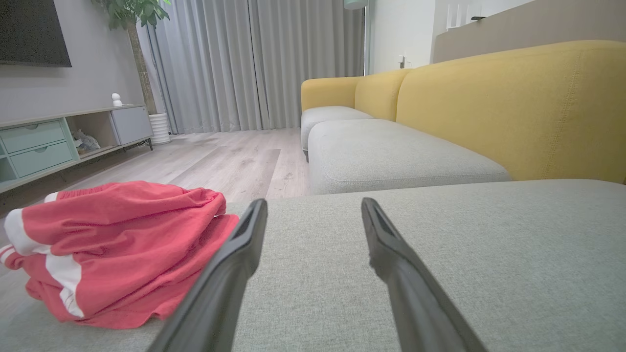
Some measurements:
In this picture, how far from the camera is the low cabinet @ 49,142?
150.6 cm.
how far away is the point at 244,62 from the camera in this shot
332.1 cm.
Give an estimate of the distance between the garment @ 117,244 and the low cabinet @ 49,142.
205.0 cm.
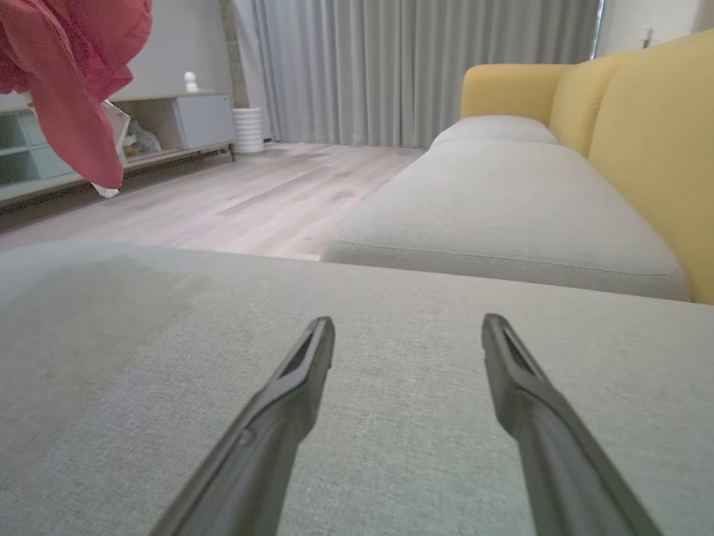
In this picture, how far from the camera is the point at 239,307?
31.7 cm.
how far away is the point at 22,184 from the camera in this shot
183.5 cm.
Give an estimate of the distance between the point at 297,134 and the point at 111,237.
262.7 cm.
